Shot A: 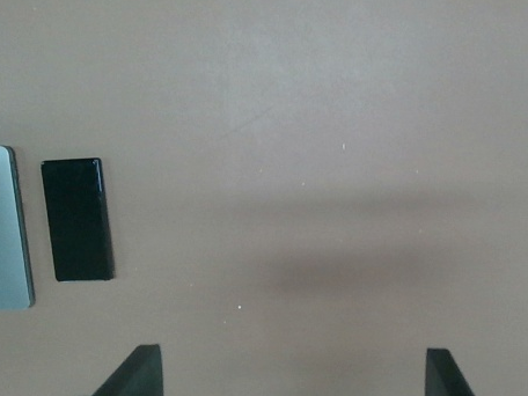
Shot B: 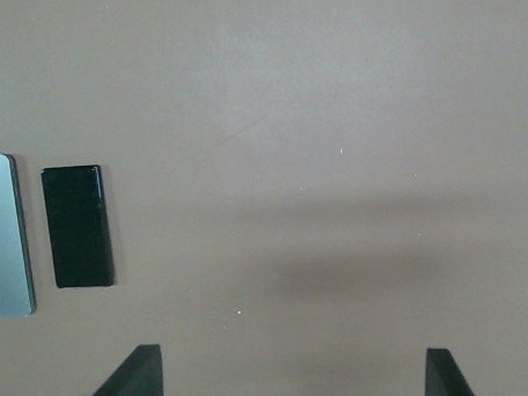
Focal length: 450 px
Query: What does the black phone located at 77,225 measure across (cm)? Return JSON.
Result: {"estimate_cm": 7.6}
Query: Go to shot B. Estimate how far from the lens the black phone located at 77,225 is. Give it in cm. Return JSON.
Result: {"estimate_cm": 56.4}
